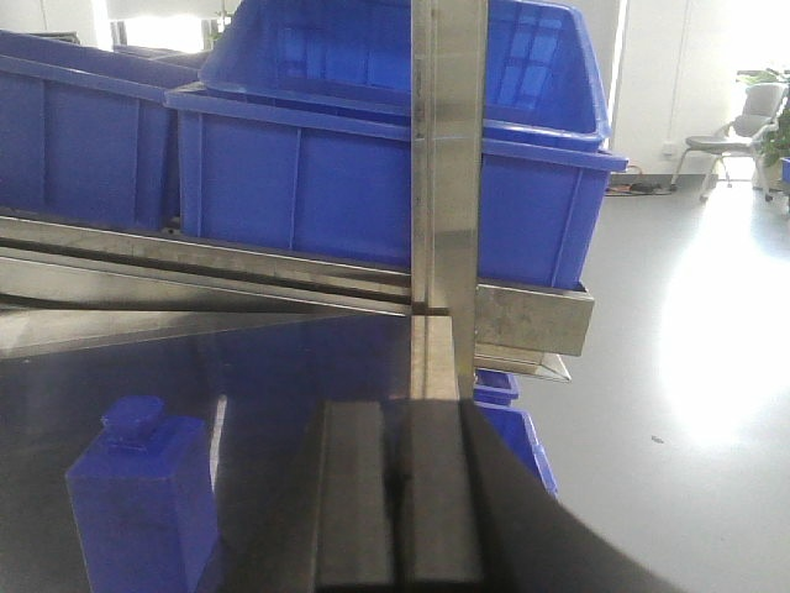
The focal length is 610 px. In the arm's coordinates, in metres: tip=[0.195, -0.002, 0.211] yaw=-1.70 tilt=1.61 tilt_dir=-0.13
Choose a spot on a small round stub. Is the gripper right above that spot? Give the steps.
Small round stub: pixel (130, 423)
Spot straight below the gripper: (395, 428)
Gap right in the picture ≈ -0.115 m
Gap up in the picture ≈ 0.124 m
Picture right, in the arm's axes = (cos(yaw), sin(yaw)) = (cos(-1.70), sin(-1.70)) = (-0.129, -0.992)
Picture up, in the arm's axes = (-sin(yaw), cos(yaw)) = (0.992, -0.129)
Move = gap right * picture right + gap up * picture up = -0.115 * (-0.129, -0.992) + 0.124 * (0.992, -0.129) = (0.138, 0.098) m
Goal = tip + move = (0.195, -0.002) + (0.138, 0.098) = (0.333, 0.096) m
Distance to move = sqrt(0.138^2 + 0.098^2) = 0.169 m
Lined up (within 0.02 m)? 0.169 >= 0.02, so no
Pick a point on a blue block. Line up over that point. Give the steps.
Blue block: pixel (141, 493)
Spot straight below the gripper: (395, 428)
Gap right in the picture ≈ -0.108 m
Gap up in the picture ≈ 0.108 m (measured parallel to the ground, though from here the point appears below the landing spot)
Picture right, in the arm's axes = (cos(yaw), sin(yaw)) = (cos(-1.70), sin(-1.70)) = (-0.129, -0.992)
Picture up, in the arm's axes = (-sin(yaw), cos(yaw)) = (0.992, -0.129)
Move = gap right * picture right + gap up * picture up = -0.108 * (-0.129, -0.992) + 0.108 * (0.992, -0.129) = (0.121, 0.093) m
Goal = tip + move = (0.195, -0.002) + (0.121, 0.093) = (0.316, 0.091) m
Distance to move = sqrt(0.121^2 + 0.093^2) = 0.153 m
Already lined up (within 0.02 m)? 0.153 >= 0.02, so no
